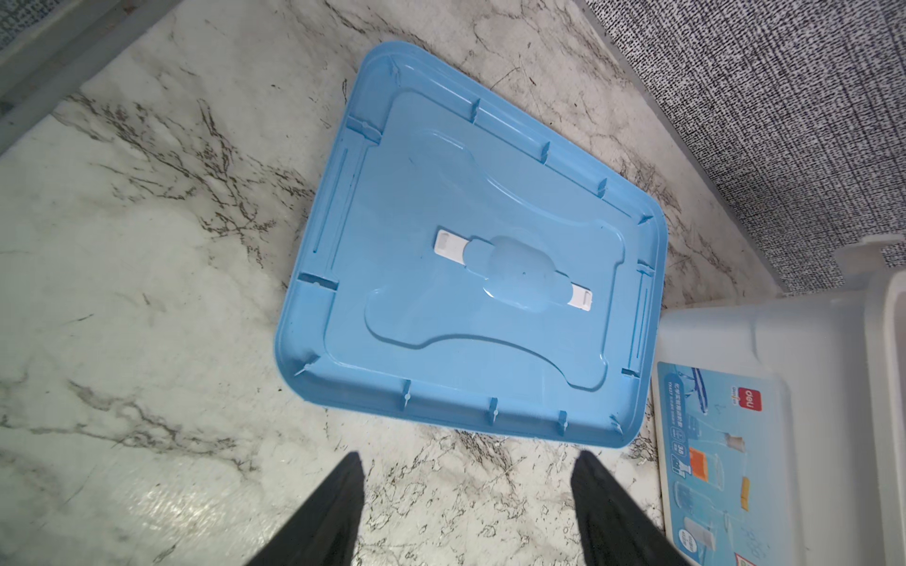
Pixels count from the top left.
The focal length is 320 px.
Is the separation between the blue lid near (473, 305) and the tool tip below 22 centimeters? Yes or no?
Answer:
Yes
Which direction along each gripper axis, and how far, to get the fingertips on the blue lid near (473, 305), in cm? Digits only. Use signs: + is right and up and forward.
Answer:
(0.9, -3.8, 16.3)
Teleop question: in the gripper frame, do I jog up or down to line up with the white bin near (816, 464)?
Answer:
down
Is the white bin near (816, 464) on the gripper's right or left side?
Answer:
right
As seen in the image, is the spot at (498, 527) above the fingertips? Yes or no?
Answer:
No
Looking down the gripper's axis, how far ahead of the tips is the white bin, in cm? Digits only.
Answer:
8.3
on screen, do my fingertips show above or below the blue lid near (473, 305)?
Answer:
Below
